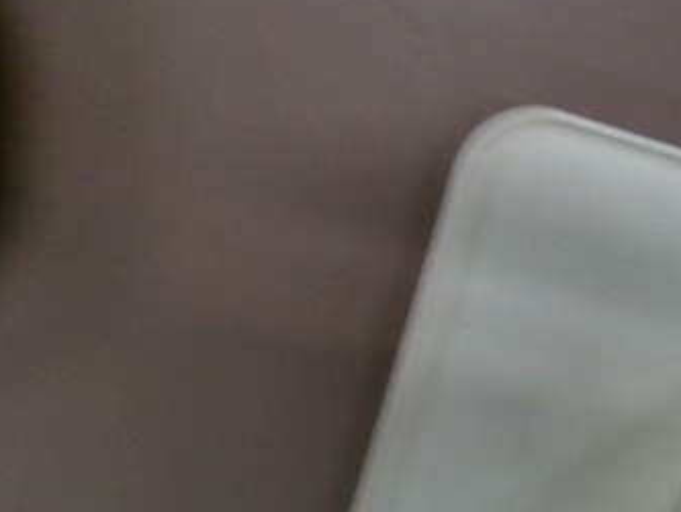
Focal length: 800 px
Camera-to-spot at (614, 322) range in inches? Answer: 13.1 inches
Report the depth value at the spot at (230, 355). [inches] Answer: 15.0 inches
depth from camera for the spot at (422, 482)
[inches] Answer: 14.7 inches
Tell me the distance between the camera and the spot at (213, 148). [inches] Answer: 14.0 inches
What's the distance to the spot at (29, 37) from the camera position in inches? Answer: 14.2 inches
